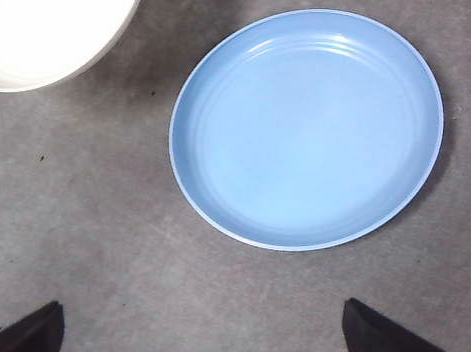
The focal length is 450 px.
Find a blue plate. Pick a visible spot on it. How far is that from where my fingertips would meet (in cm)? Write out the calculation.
Where the fingertips would meet: at (207, 314), depth ≈ 12.3 cm
Blue plate: at (306, 137), depth ≈ 35.4 cm
Ahead = object depth − fingertip depth = 35.4 − 12.3 = 23.1 cm
Right of the fingertips ≈ 7.9 cm
Down from the fingertips ≈ -8.4 cm
Straight-line distance = √(ahead² + right² + down²) = √(23.1² + 7.9² + (-8.4)²) = 25.8 cm
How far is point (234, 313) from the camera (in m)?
0.331
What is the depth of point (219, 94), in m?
0.383
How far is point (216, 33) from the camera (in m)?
0.415
